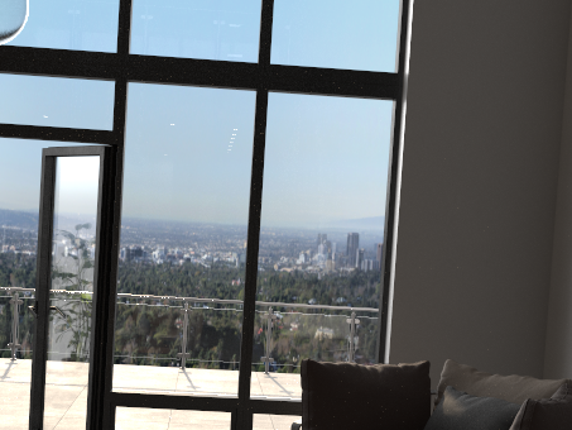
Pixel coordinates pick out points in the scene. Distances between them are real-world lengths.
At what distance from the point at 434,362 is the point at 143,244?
1.93 meters

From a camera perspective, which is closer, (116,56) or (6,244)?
(116,56)

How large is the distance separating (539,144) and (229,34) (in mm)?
2007

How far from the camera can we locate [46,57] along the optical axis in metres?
6.70

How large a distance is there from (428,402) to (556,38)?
2.46 m

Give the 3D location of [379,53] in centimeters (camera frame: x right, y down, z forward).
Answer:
(58, -99, 695)

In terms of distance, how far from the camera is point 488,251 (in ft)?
22.0

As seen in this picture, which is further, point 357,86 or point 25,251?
point 25,251

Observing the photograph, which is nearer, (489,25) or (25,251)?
(489,25)

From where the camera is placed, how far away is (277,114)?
690 centimetres

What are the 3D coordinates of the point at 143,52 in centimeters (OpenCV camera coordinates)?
(-88, -99, 684)

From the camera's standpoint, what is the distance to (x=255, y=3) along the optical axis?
690 cm

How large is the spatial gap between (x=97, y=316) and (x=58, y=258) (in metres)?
0.69

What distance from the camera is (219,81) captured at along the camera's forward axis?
6.77 metres

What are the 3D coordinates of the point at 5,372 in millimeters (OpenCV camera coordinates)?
(-2663, 1495, 10388)

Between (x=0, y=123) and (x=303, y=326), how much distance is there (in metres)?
2.22

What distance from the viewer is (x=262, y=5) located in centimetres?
679

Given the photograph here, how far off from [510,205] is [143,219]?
2247mm

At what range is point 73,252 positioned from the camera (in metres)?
7.13

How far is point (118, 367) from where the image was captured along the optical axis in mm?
6820

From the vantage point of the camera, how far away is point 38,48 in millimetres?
6696
